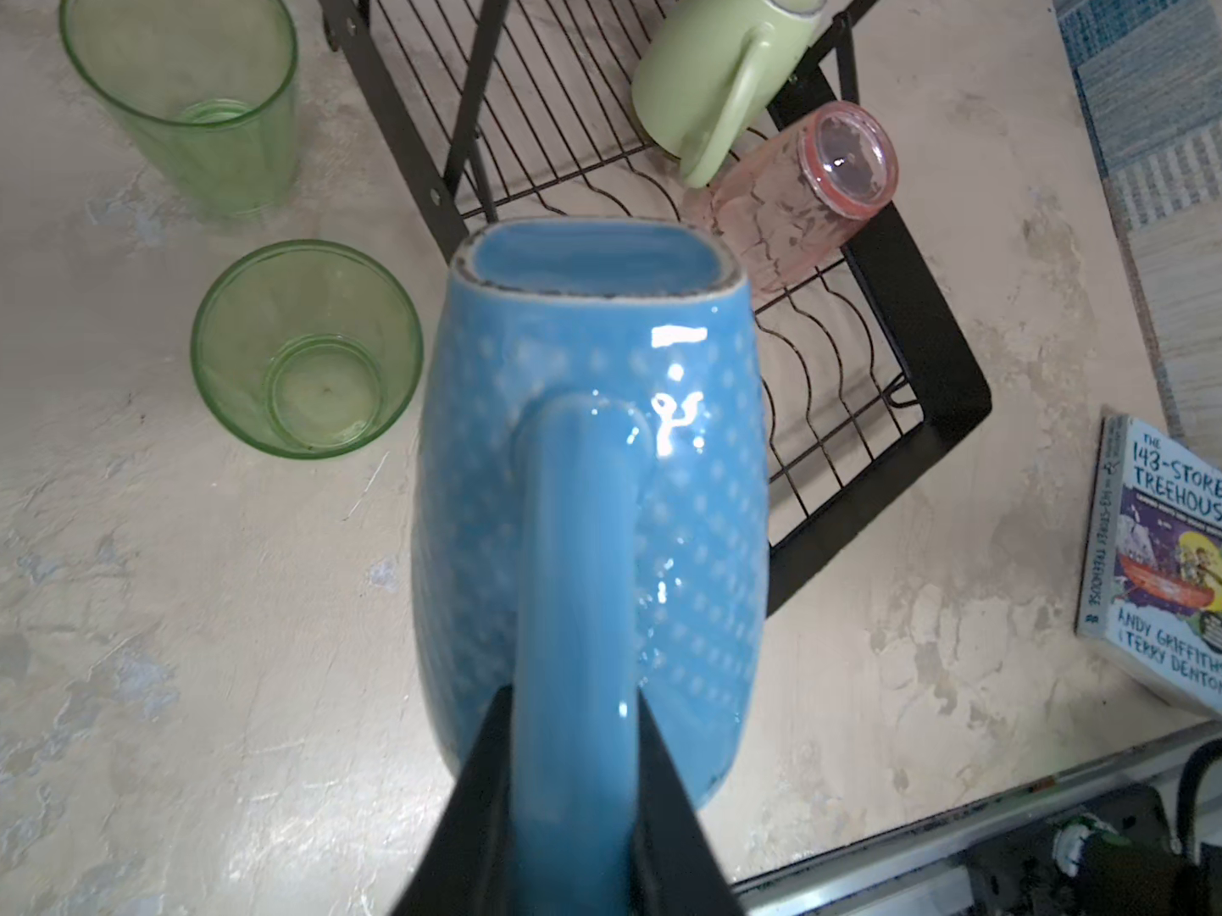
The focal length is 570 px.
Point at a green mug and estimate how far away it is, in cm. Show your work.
Pixel: (720, 59)
Endpoints: (670, 11), (778, 89)
Apparent span = √((778 - 670)² + (89 - 11)²) = 133 px
True span ≈ 7.6 cm
Depth = focal length × true span / apparent span = 570 × 7.6 / 133 = 32.6 cm
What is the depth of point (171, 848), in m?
0.246
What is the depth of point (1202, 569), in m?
0.484
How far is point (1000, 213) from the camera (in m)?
0.533
